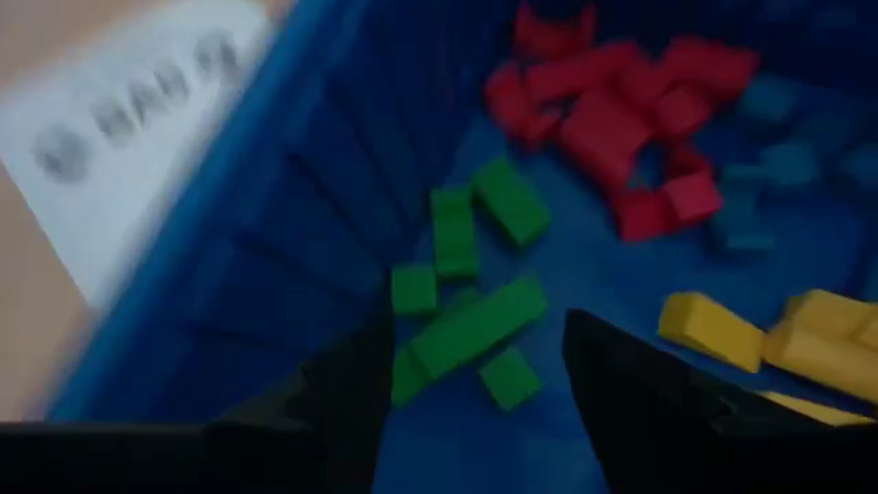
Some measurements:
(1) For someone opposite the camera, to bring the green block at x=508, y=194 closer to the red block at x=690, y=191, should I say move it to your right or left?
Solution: left
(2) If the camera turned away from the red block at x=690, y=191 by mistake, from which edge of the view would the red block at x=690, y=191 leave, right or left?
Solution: right
